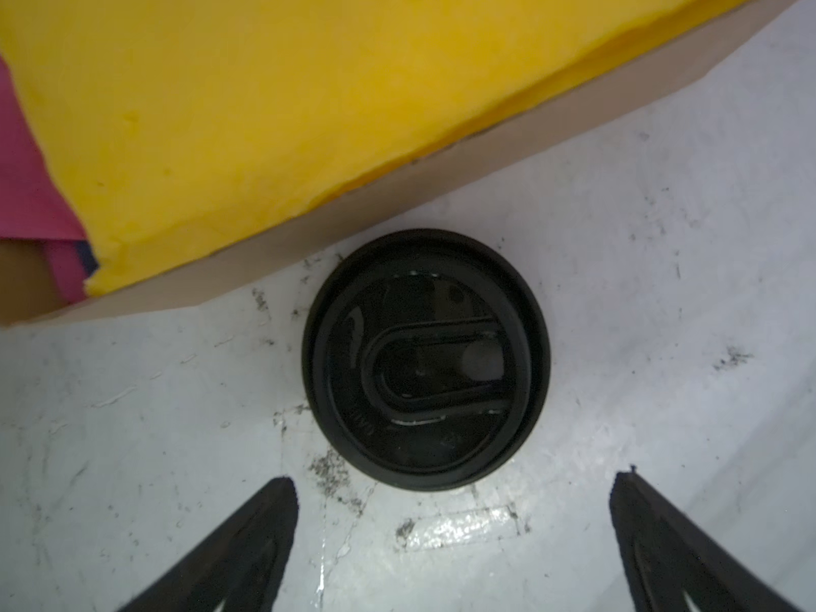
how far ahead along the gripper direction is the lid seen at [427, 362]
Roughly 3.3 centimeters ahead of the tips.
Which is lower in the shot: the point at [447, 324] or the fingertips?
The fingertips are lower in the shot.
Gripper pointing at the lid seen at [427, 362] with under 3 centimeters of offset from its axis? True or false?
True.
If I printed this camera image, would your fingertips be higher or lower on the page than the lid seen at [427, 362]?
The fingertips are lower in the camera image.
